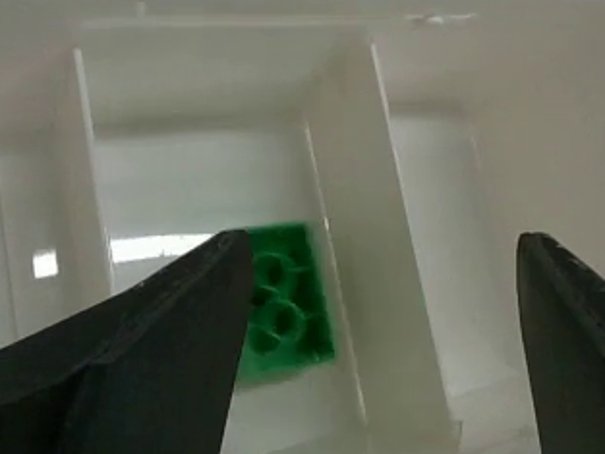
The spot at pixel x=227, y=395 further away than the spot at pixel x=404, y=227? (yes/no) no
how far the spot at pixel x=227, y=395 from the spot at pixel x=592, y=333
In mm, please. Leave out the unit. 70
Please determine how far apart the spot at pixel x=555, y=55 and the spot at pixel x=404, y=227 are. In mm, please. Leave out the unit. 95
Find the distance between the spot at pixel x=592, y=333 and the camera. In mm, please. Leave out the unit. 90
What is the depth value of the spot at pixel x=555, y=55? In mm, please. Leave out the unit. 264
